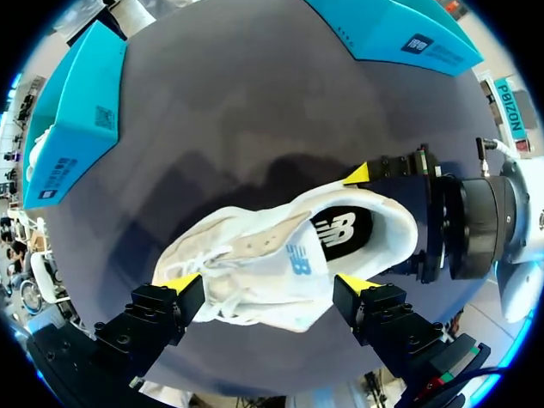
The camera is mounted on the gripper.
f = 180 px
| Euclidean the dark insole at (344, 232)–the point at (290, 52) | 26.0 cm |
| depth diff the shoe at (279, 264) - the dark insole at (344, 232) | -4.5 cm |
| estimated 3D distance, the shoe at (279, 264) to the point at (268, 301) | 3.5 cm |
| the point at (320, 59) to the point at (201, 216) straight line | 28.4 cm |
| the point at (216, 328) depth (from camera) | 23.7 cm |
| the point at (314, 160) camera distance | 21.4 cm |
